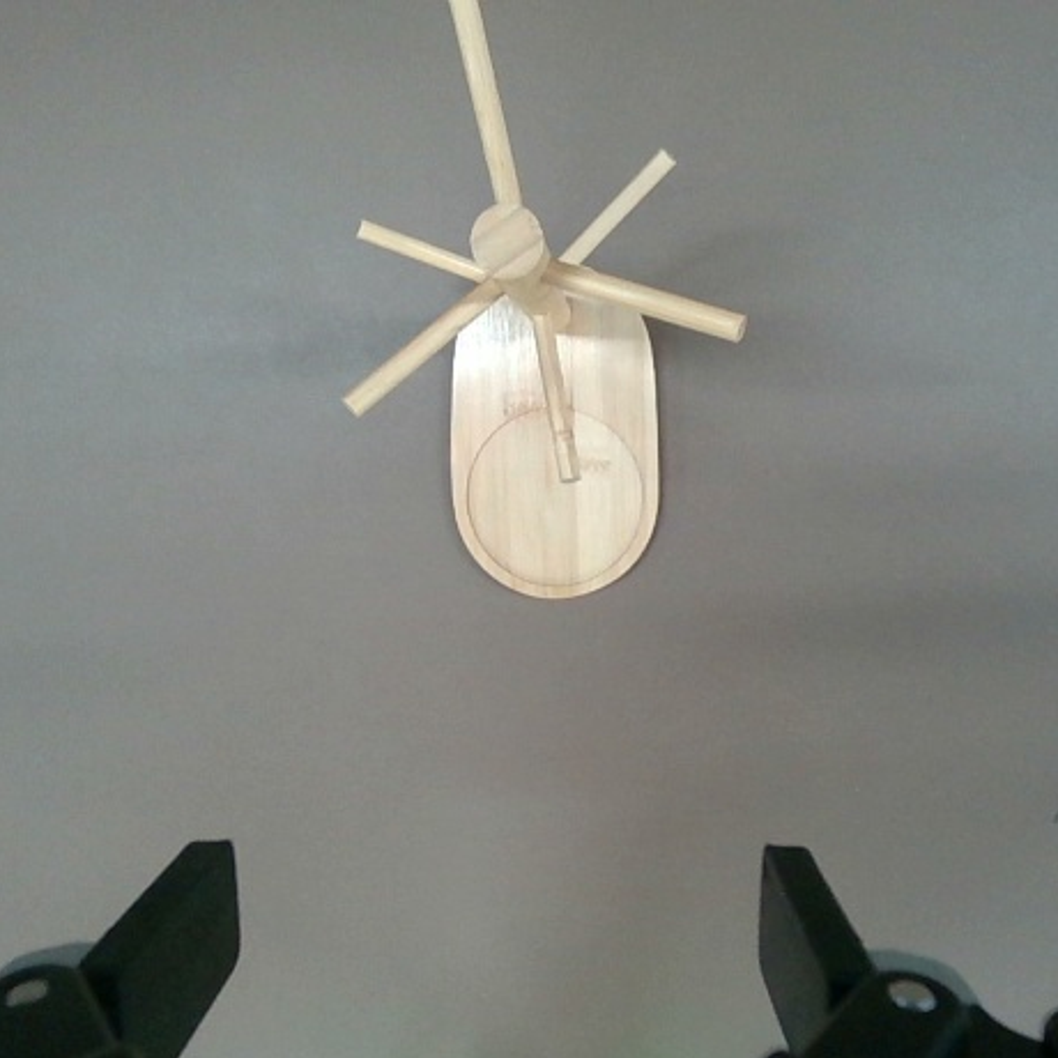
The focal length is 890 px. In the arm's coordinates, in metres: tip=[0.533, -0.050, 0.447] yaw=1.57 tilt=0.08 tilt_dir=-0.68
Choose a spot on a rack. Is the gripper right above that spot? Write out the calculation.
Rack: pixel (553, 472)
Where the gripper would land: (572, 555)
Offset right in the picture: about -0.012 m
Offset up in the picture: about 0.056 m
Picture right, in the arm's axes = (cos(yaw), sin(yaw)) = (cos(1.57), sin(1.57)) = (0.001, 1.000)
Picture up, in the arm's axes = (-sin(yaw), cos(yaw)) = (-1.000, 0.001)
Move = offset right * picture right + offset up * picture up = -0.012 * (0.001, 1.000) + 0.056 * (-1.000, 0.001) = (-0.056, -0.012) m
Goal = tip + move = (0.533, -0.050) + (-0.056, -0.012) = (0.477, -0.062) m
Length of the move = sqrt((-0.056)^2 + (-0.012)^2) = 0.057 m
Lined up (within 0.02 m)? 0.057 >= 0.02, so no
